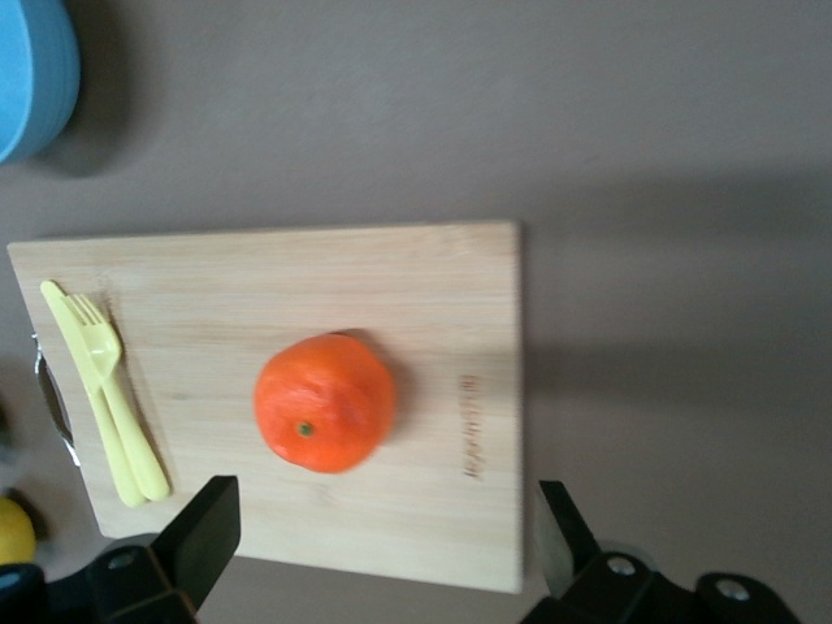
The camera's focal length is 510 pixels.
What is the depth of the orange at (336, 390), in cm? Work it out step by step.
True size ≈ 7.2 cm
Edges: (275, 452), (372, 354)
Size in the image = √((372 − 275)² + (452 − 354)²) = 138 px
Depth = focal length × true size ÷ size in the image = 510 × 7.2 ÷ 138 = 26.6 cm
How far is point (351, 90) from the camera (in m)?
0.26
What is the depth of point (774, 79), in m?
0.22
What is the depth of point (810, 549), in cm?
28.7
